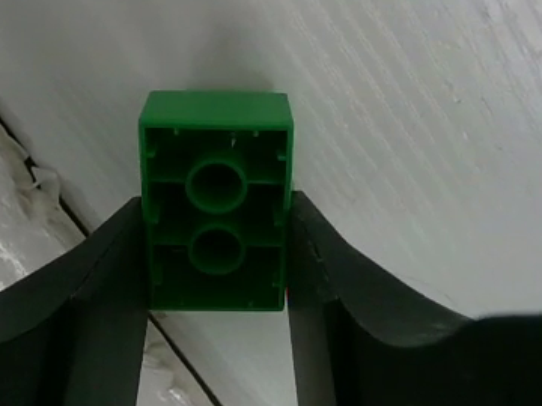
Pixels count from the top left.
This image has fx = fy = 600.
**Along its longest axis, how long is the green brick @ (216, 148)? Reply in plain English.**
The true length of the green brick @ (216, 148), not its pixel size, is 0.050 m.

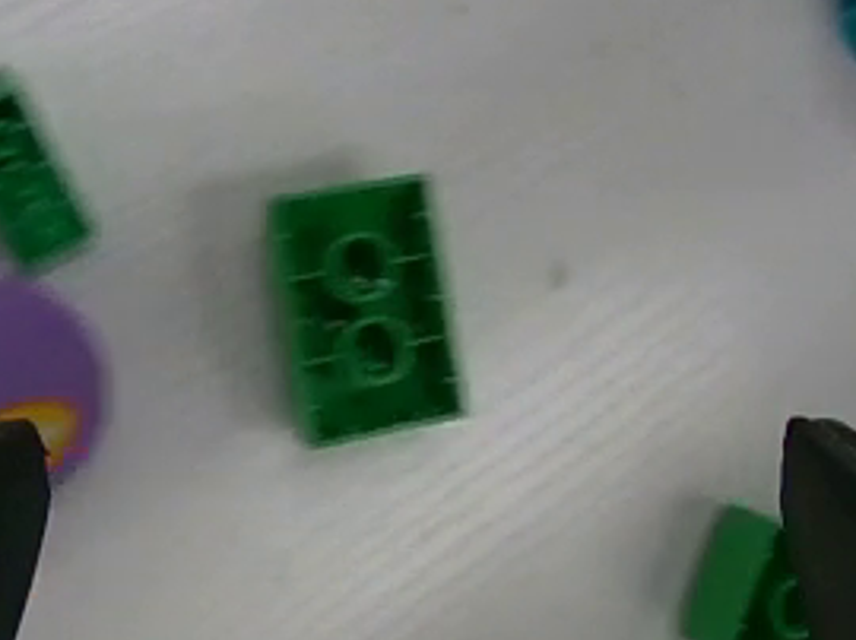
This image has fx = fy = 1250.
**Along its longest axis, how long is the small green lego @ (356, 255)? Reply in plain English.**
The true length of the small green lego @ (356, 255), not its pixel size, is 0.047 m.

